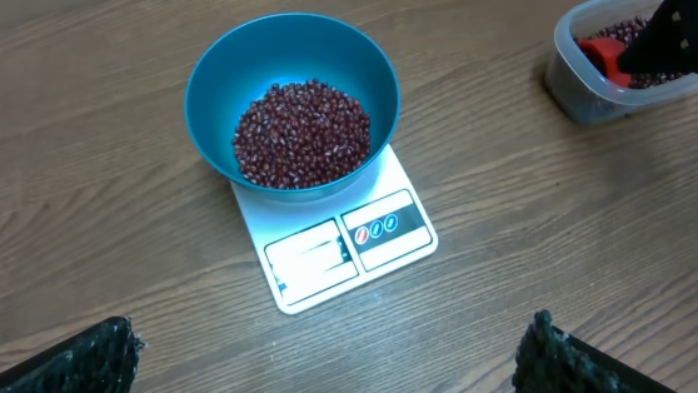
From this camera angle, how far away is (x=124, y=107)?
423 mm

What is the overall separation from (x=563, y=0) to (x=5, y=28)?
2.205 ft

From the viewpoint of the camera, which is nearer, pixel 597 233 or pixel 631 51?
pixel 631 51

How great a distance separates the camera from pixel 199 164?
1.314 feet

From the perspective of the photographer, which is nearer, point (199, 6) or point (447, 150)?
point (447, 150)

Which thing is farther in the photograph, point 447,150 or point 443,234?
point 447,150

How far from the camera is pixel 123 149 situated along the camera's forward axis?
1.325 feet

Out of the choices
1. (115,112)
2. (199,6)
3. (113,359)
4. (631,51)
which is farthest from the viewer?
(199,6)

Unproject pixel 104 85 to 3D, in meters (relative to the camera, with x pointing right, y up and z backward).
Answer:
(-0.268, 0.121, -0.433)

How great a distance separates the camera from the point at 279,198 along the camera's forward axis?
0.319 meters

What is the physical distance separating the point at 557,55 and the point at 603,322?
257 mm

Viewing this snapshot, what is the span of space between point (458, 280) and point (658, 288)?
0.182m

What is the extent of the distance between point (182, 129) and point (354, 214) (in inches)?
8.05

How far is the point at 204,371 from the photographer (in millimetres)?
328

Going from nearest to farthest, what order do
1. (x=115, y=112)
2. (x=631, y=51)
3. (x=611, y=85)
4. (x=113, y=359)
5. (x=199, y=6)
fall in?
(x=113, y=359) < (x=631, y=51) < (x=611, y=85) < (x=115, y=112) < (x=199, y=6)

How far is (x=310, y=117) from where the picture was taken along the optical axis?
365 mm

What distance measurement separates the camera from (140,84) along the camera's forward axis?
43.6 cm

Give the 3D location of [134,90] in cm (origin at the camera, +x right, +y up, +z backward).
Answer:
(-23.4, 11.5, -43.2)

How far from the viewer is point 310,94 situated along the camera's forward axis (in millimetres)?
380

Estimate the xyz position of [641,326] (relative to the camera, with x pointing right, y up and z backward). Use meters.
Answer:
(0.254, -0.113, -0.359)

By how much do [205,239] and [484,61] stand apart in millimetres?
358

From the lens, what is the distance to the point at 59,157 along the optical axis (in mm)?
398

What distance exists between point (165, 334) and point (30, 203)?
19.2 centimetres
